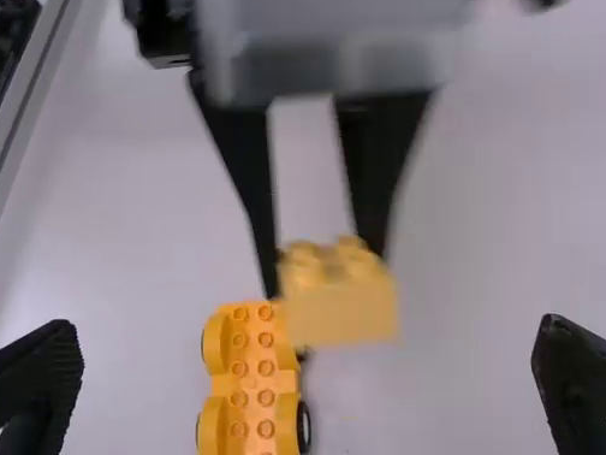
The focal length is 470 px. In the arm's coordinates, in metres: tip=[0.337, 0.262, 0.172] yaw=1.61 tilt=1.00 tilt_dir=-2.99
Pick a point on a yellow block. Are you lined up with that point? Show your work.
Yellow block: pixel (339, 289)
Spot straight below the gripper: (369, 415)
Gap right in the image: about 0.004 m
Gap up in the image: about 0.022 m
Image right, in the arm's axes = (cos(yaw), sin(yaw)) = (cos(1.61), sin(1.61)) = (-0.039, 0.999)
Image up, in the arm's axes = (-sin(yaw), cos(yaw)) = (-0.999, -0.039)
Move = gap right * image right + gap up * image up = 0.004 * (-0.039, 0.999) + 0.022 * (-0.999, -0.039) = (-0.022, 0.003) m
New position = tip + move = (0.337, 0.262) + (-0.022, 0.003) = (0.315, 0.265) m
Distance to move = sqrt((-0.022)^2 + 0.003^2) = 0.022 m
Lined up (within 0.02 m)? 0.022 >= 0.02, so no
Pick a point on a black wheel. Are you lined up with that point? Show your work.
Black wheel: pixel (304, 418)
Spot straight below the gripper: (369, 415)
Gap right in the image: about -0.034 m
Gap up in the image: about -0.003 m
Image right, in the arm's axes = (cos(yaw), sin(yaw)) = (cos(1.61), sin(1.61)) = (-0.039, 0.999)
Image up, in the arm's axes = (-sin(yaw), cos(yaw)) = (-0.999, -0.039)
Move = gap right * image right + gap up * image up = -0.034 * (-0.039, 0.999) + (-0.003) * (-0.999, -0.039) = (0.004, -0.034) m
New position = tip + move = (0.337, 0.262) + (0.004, -0.034) = (0.341, 0.228) m
Distance to move = sqrt(0.004^2 + (-0.034)^2) = 0.034 m
Lined up (within 0.02 m)? 0.034 >= 0.02, so no
